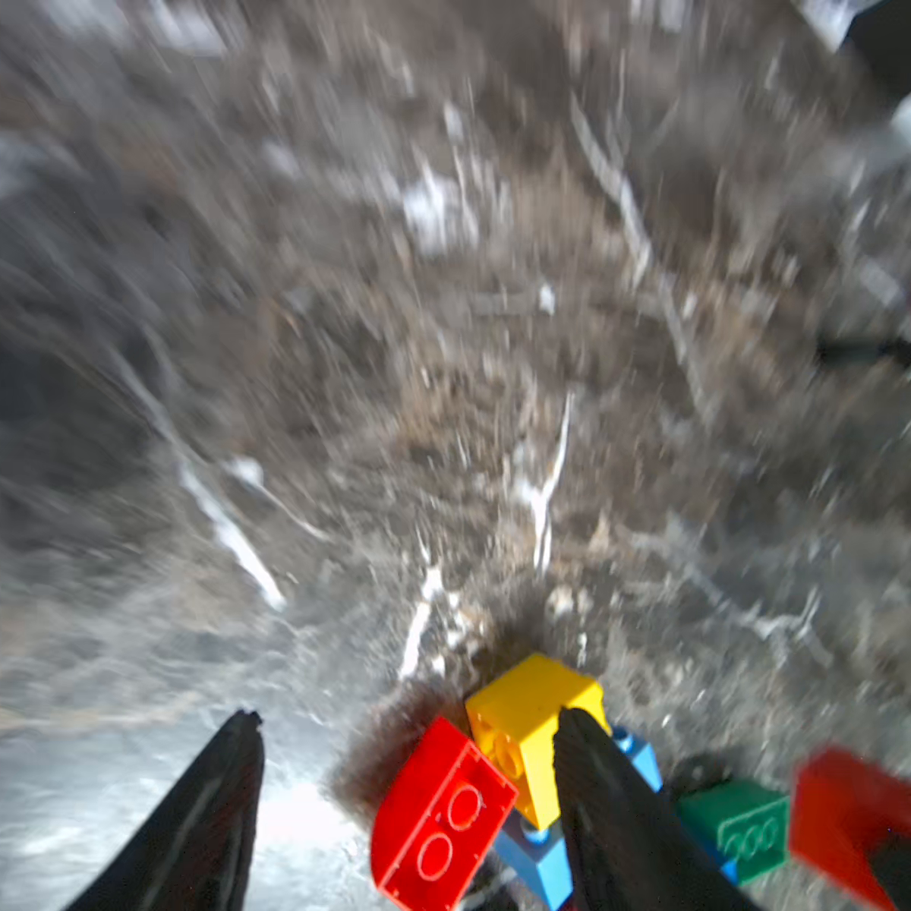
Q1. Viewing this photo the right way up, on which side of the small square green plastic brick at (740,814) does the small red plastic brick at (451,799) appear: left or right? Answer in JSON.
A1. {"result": "left"}

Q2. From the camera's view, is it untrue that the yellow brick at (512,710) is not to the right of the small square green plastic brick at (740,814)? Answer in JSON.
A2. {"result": "no"}

